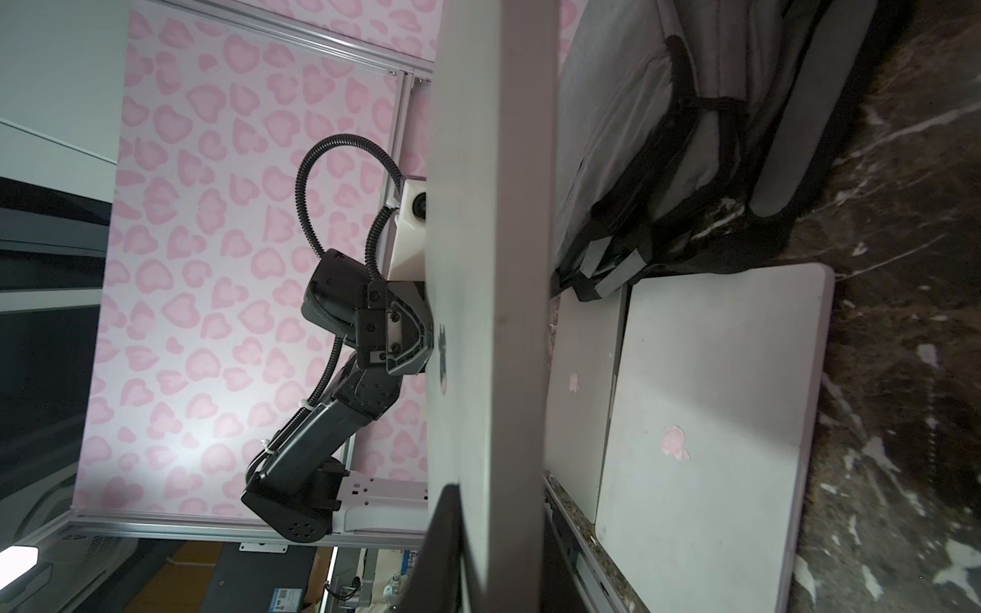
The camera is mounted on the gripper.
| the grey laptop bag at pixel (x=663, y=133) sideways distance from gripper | Right by 5.7 in. |
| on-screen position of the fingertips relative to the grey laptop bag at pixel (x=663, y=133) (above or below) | Below. |
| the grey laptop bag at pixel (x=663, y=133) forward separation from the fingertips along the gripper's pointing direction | 10.2 in. |
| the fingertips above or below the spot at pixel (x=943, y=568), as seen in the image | Above. |
